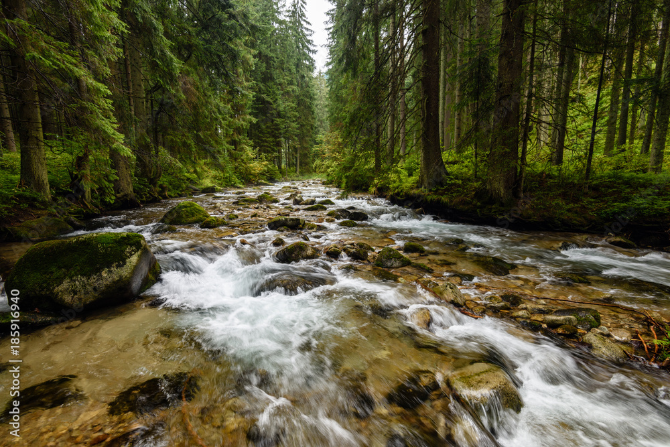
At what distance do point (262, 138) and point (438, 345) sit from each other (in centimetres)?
2950

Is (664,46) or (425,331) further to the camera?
(664,46)

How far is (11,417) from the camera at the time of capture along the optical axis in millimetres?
1920

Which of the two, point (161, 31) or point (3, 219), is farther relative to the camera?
point (161, 31)

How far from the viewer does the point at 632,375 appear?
254 cm

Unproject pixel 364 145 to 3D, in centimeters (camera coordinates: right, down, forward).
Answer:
(92, -248, 812)

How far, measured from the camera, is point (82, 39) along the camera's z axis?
657 centimetres

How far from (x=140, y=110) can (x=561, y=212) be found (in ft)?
51.2

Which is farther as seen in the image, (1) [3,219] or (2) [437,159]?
(2) [437,159]

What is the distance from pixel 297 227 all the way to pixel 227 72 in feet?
30.4

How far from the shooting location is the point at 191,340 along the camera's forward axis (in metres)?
3.10

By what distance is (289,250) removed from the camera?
19.4 ft

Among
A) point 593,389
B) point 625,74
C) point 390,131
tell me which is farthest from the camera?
point 390,131

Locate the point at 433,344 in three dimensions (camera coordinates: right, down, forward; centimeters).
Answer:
(119, 147, 312)

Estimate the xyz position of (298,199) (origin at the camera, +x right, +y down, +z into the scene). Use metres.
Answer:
(-1.98, -1.31, 13.89)

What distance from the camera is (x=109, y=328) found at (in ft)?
10.4

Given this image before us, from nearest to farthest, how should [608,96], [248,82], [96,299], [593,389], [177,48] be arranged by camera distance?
1. [593,389]
2. [96,299]
3. [608,96]
4. [177,48]
5. [248,82]

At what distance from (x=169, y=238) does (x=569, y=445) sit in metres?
7.84

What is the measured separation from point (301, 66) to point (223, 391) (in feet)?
125

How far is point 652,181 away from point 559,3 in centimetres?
507

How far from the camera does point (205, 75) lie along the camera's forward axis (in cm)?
1305

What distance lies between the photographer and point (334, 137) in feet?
91.0

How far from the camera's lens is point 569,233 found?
22.3 feet
